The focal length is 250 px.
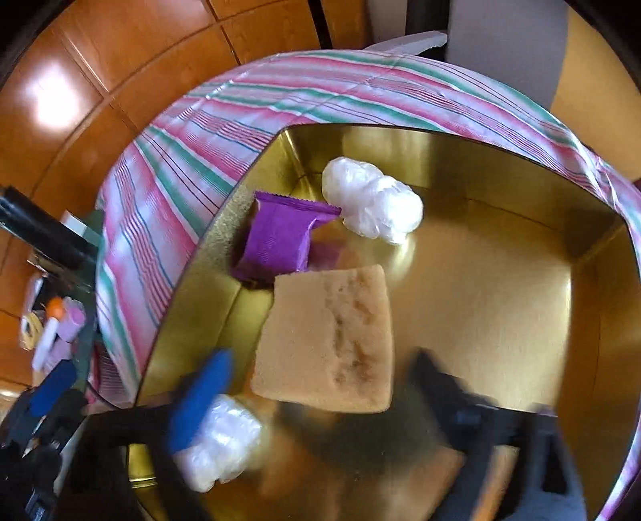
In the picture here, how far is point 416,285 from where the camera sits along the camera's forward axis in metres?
0.14

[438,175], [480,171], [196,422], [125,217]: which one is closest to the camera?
[196,422]

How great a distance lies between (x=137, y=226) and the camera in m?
0.24

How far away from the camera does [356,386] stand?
9.4 cm

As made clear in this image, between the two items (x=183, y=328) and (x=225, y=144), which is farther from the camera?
(x=225, y=144)

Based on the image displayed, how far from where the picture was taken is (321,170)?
0.592 ft

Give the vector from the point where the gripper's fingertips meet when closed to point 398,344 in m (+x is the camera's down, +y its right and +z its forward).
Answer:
(-0.001, 0.043, 0.000)

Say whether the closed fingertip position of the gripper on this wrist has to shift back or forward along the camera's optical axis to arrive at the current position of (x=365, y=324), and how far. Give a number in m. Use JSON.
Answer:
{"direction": "back", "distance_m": 0.022}

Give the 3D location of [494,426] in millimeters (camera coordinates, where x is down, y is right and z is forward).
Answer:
(44, 53, 51)

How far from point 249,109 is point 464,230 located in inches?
12.98

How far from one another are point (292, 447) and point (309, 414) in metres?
0.02

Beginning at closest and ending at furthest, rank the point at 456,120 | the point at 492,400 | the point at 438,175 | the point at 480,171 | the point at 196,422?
the point at 196,422, the point at 492,400, the point at 480,171, the point at 438,175, the point at 456,120

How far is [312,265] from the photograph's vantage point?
0.526 feet

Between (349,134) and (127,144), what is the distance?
0.70 metres

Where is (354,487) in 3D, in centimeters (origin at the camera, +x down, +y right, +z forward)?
(11.8, 2.0, 10.3)

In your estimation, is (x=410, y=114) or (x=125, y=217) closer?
(x=410, y=114)

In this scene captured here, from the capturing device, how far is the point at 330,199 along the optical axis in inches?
5.83

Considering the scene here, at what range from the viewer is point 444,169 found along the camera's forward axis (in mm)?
138

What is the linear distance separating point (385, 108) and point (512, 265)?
0.683ft

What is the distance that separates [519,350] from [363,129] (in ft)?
0.56

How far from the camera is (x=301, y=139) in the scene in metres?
0.16

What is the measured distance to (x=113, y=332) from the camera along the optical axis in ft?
0.62

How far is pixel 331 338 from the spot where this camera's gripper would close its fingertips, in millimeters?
26

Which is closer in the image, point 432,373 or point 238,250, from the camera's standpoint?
point 432,373

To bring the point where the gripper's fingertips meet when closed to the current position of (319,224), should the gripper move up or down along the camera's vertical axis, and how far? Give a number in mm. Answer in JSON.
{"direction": "up", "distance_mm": 69}

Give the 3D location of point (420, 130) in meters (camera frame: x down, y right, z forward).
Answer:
(-0.092, 0.062, 0.122)

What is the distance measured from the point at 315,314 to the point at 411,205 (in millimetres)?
75
